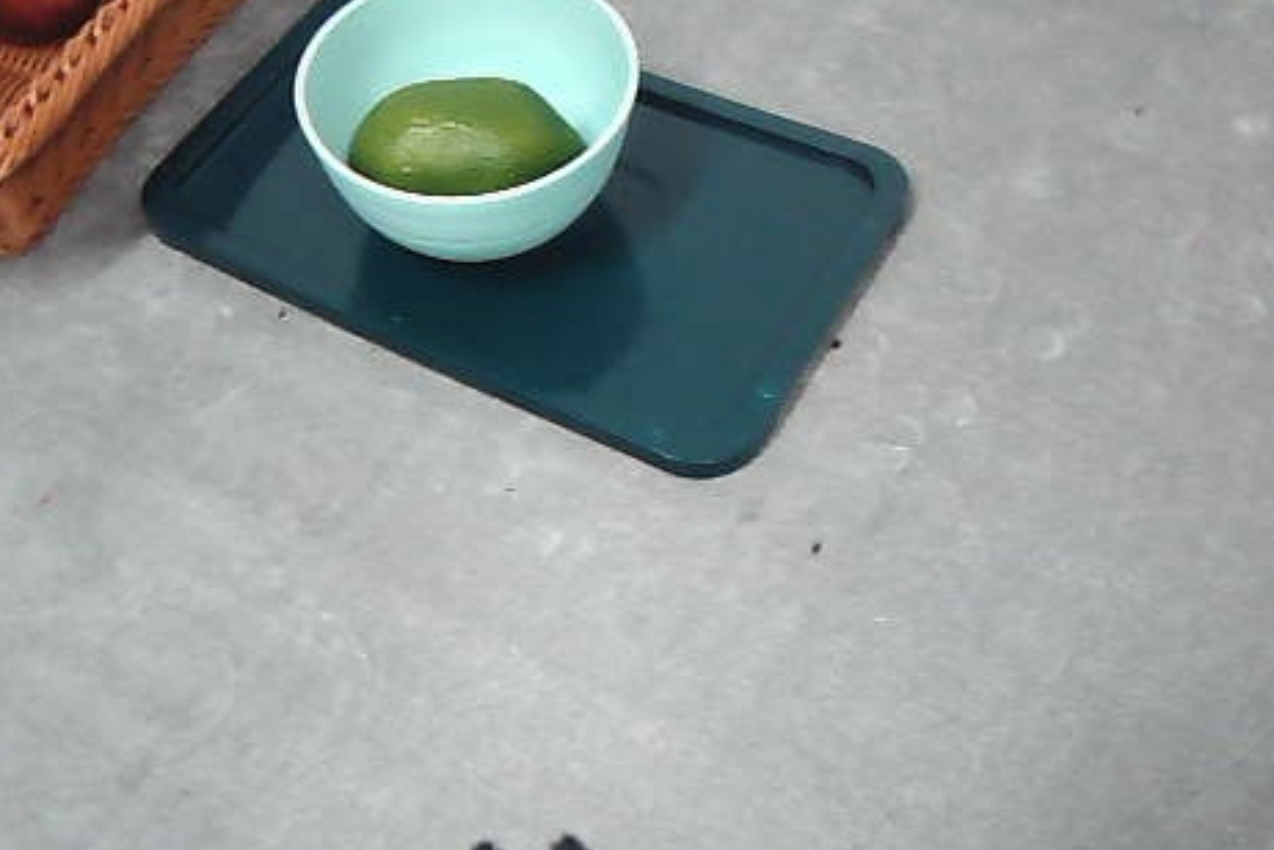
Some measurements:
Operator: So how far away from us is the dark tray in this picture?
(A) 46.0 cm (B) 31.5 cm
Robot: (A)
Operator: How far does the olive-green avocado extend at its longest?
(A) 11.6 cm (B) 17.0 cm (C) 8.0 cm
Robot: (C)
